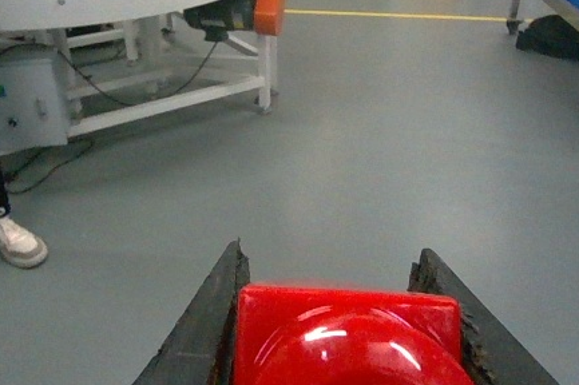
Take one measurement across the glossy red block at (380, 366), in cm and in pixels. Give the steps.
True size ≈ 2.8 cm
Edge pixels: (234, 366), (460, 366)
Size in pixels = 460 - 234 = 226 px
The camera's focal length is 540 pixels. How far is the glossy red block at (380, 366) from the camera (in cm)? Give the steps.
Distance = focal length × true size / size in pixels = 540 × 2.8 / 226 = 6.7 cm
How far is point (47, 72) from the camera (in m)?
1.72
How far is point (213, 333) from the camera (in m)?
0.07
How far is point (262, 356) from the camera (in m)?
0.07
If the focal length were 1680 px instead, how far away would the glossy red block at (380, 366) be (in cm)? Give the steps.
Distance = focal length × true size / size in pixels = 1680 × 2.8 / 226 = 20.8 cm
